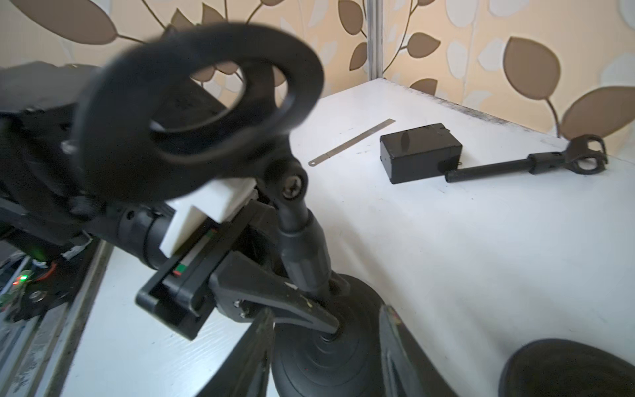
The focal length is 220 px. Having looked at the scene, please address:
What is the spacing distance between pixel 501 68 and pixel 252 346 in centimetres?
55.6

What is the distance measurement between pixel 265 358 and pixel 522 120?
539mm

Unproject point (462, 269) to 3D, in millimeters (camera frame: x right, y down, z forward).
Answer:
(145, 73, 230)

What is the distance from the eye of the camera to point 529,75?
1.240ft

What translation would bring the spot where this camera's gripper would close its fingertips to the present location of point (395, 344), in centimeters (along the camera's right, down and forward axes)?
(2.3, -0.5, -2.3)

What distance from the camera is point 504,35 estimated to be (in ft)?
1.275

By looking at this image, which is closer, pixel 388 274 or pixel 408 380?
pixel 408 380

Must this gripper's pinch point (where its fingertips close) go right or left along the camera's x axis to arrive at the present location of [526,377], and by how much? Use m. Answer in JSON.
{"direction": "right", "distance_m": 0.137}

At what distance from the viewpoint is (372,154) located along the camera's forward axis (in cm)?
40.8

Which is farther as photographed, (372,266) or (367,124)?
(367,124)

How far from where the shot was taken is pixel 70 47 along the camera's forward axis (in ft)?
1.495

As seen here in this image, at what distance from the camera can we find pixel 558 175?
0.300 m

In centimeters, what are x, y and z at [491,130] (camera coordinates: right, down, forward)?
(30.1, -10.6, 39.6)

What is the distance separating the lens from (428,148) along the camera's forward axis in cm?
31.6

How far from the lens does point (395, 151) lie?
0.326 m

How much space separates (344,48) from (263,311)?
29.26 inches

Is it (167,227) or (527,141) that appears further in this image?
(527,141)

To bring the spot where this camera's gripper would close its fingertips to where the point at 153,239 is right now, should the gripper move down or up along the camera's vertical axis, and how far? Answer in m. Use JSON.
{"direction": "up", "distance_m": 0.024}

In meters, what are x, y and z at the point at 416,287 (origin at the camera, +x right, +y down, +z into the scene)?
(0.095, 0.088, 0.225)

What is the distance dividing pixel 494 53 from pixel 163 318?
58.4cm

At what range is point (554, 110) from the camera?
0.365 metres

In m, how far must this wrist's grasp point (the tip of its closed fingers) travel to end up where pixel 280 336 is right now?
0.135

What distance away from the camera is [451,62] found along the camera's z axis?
0.490 metres

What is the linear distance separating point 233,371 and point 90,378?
0.278 metres

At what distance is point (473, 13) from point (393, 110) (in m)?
0.208

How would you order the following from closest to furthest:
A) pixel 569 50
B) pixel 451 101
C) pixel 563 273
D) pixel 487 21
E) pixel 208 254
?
pixel 208 254
pixel 563 273
pixel 569 50
pixel 487 21
pixel 451 101

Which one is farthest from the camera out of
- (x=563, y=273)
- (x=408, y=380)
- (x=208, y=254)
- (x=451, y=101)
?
(x=451, y=101)
